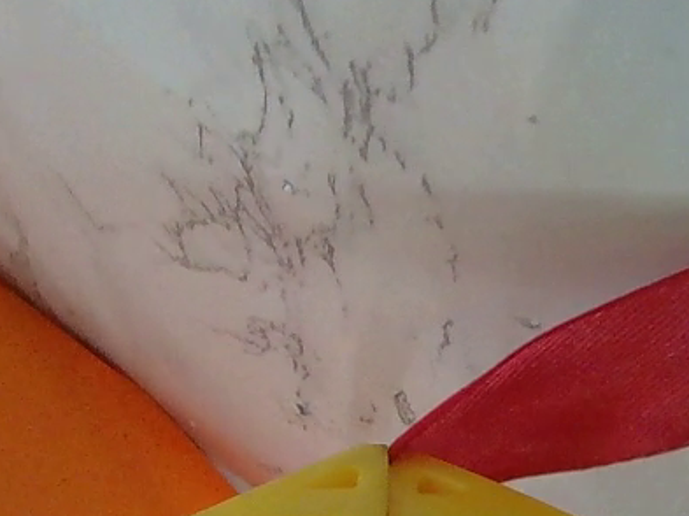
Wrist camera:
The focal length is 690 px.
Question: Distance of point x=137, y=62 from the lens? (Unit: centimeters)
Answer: 10.9 centimeters

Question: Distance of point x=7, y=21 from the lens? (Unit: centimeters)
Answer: 12.6 centimeters

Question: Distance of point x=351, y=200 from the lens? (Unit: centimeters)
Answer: 10.0 centimeters

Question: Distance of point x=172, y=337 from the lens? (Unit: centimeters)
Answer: 19.3 centimeters

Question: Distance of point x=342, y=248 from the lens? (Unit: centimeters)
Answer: 11.0 centimeters

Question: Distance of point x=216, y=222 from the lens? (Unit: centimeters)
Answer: 13.0 centimeters

